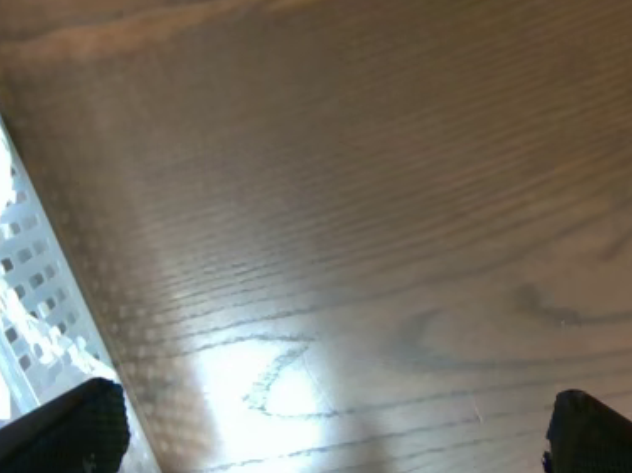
### What's the depth of pixel (x=93, y=451) in this frame? Use centimeters. Digits only.
9.4

### Could you estimate how far pixel (x=396, y=263) is from the camera? Use centimeters. Digits only.
30.8

### Can you estimate how far pixel (x=233, y=125) is from pixel (x=258, y=416)? Use centimeters. Digits only.
17.2

### Please tell me the depth of pixel (x=258, y=416) as seen from the camera. Use centimeters. Digits only.
33.1

### Give me the direct distance from pixel (x=396, y=263) to pixel (x=541, y=411). Use centimeters. Digits only.
13.2

### From the camera's point of view, how much farther is pixel (x=541, y=411) than pixel (x=354, y=53)? Use centimeters. Digits only.
4.8

### How far does pixel (x=192, y=241) lie from the point of view of this shot? Use centimeters. Digits only.
30.6

### For this image, is pixel (x=233, y=125) less than 14 cm away from the camera?
No

